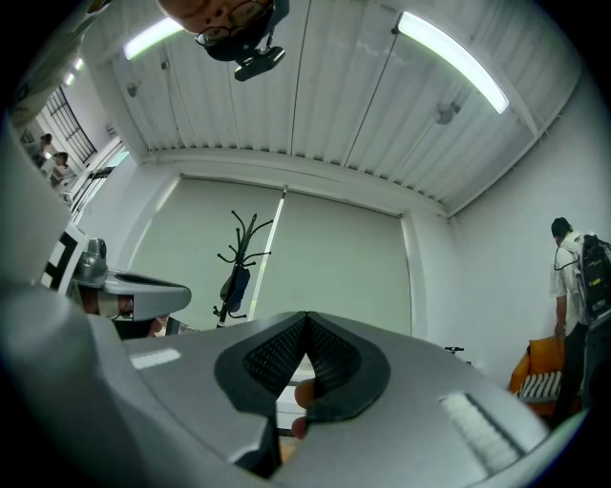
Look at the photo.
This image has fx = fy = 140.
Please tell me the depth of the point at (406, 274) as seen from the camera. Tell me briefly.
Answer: About 5.0 feet from the camera.
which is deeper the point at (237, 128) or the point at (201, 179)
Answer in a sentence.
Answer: It would be the point at (201, 179).
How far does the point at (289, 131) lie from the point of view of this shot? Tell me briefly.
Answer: Looks like 4.7 feet.
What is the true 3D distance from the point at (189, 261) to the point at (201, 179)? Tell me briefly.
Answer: Around 4.2 feet.
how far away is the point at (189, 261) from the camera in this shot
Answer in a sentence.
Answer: It's about 4.1 feet away.
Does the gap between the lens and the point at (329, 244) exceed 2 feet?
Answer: yep
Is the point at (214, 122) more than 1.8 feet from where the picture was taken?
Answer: yep
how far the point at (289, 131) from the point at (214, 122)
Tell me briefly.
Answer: approx 3.3 feet
